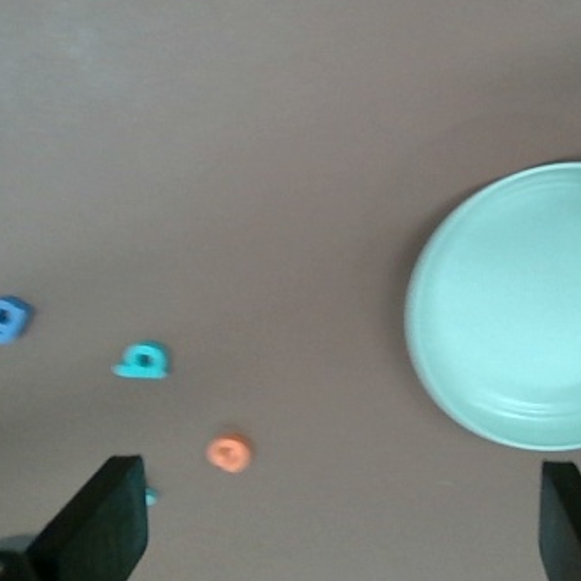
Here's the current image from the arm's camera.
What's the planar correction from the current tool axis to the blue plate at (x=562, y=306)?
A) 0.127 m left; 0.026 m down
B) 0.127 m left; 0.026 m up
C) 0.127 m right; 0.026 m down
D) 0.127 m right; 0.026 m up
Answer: C) 0.127 m right; 0.026 m down
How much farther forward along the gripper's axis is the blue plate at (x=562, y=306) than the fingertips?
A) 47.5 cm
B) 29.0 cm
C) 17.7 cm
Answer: B) 29.0 cm
